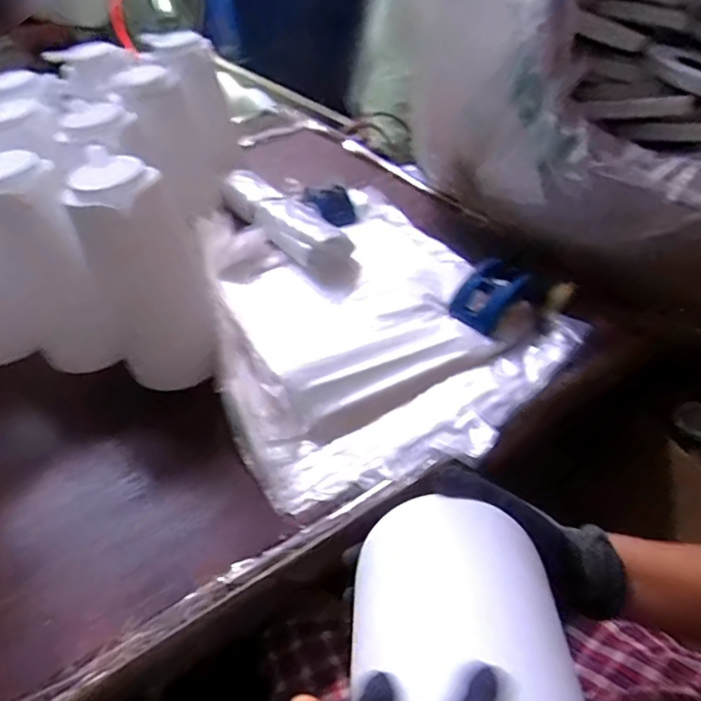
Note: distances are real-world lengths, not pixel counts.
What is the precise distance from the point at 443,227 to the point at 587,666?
2.307ft

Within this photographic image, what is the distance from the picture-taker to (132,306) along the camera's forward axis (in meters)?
0.612

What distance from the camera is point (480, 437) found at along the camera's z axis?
56.4 centimetres

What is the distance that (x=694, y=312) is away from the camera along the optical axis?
77.3 centimetres

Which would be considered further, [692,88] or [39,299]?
[692,88]

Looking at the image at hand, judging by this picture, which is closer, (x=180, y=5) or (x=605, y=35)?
(x=605, y=35)

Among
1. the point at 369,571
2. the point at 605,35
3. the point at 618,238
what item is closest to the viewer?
the point at 369,571

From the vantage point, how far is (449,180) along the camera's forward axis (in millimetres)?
970

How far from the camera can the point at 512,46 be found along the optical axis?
2.325 ft

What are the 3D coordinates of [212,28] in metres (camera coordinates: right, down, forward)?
(-0.577, -1.332, 2.325)

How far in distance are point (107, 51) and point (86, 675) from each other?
2.802 ft

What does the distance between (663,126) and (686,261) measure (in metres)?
0.190

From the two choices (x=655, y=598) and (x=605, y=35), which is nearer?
(x=655, y=598)

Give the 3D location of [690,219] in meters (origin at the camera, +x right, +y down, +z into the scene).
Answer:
(0.388, -0.148, 0.645)

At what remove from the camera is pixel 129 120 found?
0.661 m

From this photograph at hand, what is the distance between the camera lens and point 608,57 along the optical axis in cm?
80.3

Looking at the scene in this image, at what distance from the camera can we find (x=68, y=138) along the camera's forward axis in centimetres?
64.7

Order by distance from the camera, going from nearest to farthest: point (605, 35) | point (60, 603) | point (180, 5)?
point (60, 603)
point (605, 35)
point (180, 5)

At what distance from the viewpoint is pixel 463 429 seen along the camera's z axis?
571 mm

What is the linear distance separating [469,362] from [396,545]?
333 millimetres

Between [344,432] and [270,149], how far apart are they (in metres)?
0.830

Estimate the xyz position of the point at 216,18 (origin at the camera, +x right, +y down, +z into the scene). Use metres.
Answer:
(-0.548, -1.352, 2.288)

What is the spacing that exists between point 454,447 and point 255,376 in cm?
22.9
